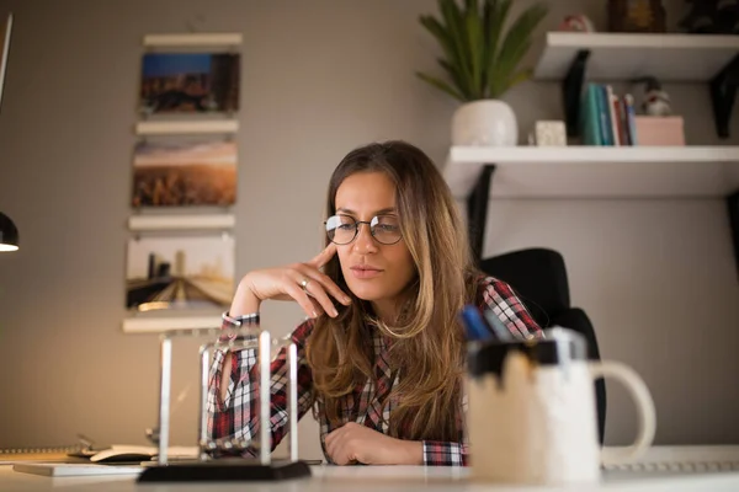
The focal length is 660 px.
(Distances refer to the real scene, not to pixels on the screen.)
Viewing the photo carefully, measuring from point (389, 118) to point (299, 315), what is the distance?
752 millimetres

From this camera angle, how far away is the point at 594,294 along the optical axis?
2.16 m

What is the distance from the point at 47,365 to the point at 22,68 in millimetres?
1094

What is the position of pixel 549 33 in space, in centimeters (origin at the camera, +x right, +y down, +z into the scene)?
(56, -66, 207)

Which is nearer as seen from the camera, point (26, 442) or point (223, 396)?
point (223, 396)

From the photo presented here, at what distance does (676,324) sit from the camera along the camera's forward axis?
6.99ft

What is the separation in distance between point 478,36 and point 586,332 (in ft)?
3.48

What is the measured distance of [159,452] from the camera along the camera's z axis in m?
0.63

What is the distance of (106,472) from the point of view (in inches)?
28.1

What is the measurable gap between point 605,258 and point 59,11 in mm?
2161

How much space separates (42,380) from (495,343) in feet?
6.69

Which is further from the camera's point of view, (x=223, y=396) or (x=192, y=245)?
(x=192, y=245)

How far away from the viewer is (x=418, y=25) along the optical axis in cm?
238

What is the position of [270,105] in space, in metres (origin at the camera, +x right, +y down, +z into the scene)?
(-0.35, -0.50, 2.37)

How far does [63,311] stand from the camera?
7.27ft

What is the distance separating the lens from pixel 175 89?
2389mm

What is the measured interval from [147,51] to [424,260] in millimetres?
1701

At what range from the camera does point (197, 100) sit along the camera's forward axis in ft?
7.80

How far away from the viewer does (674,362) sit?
6.90 feet

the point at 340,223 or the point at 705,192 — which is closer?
the point at 340,223

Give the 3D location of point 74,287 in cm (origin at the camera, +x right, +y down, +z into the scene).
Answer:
(-99, 14, 223)
